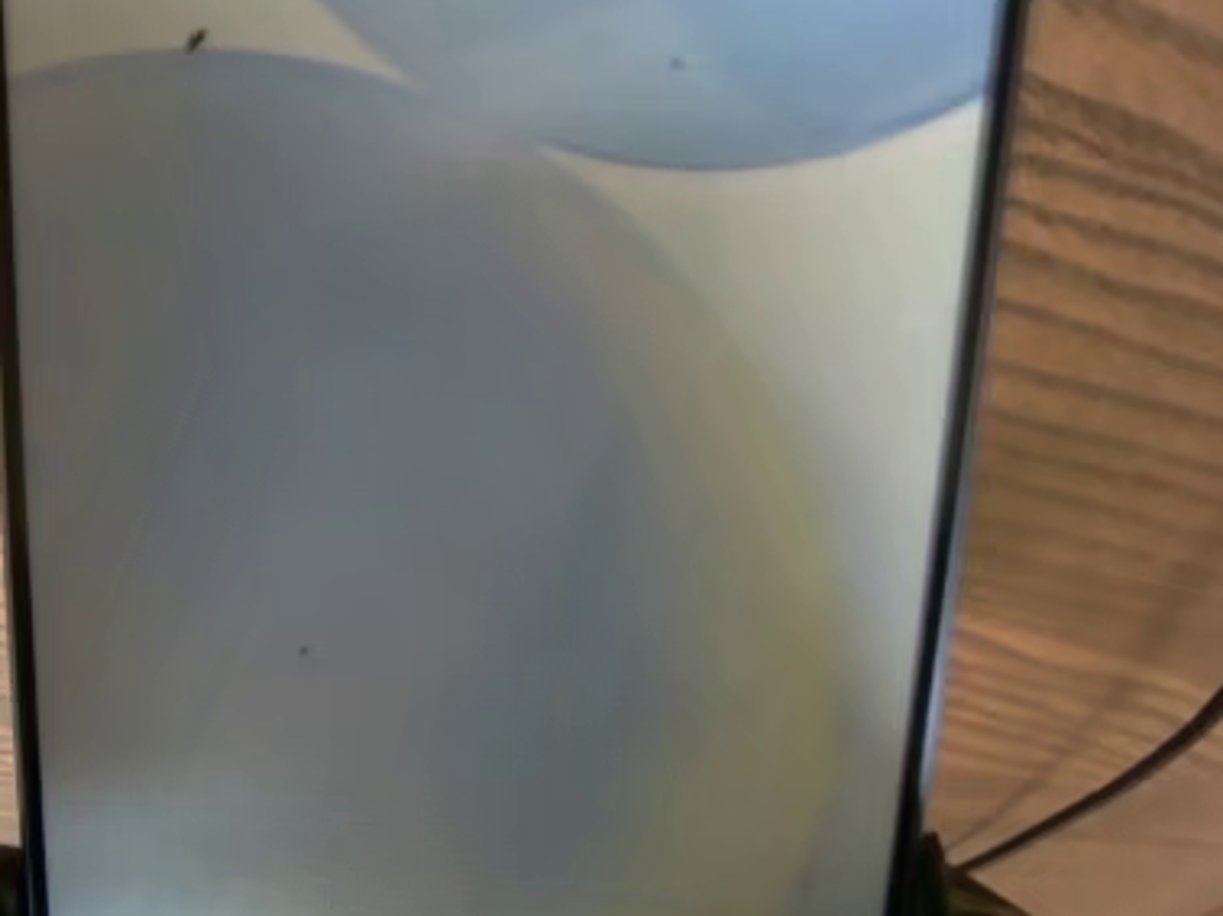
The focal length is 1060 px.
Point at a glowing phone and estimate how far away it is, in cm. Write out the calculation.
Position in the image: (480, 535)
Opposite edges: (14, 534), (959, 534)
Size in pixels = 959 - 14 = 945 px
True size: about 7.2 cm
Distance = focal length * true size / size in pixels = 1060 * 7.2 / 945 = 8.1 cm
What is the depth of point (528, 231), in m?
0.073
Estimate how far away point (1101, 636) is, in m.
0.256
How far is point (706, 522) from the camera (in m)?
0.079
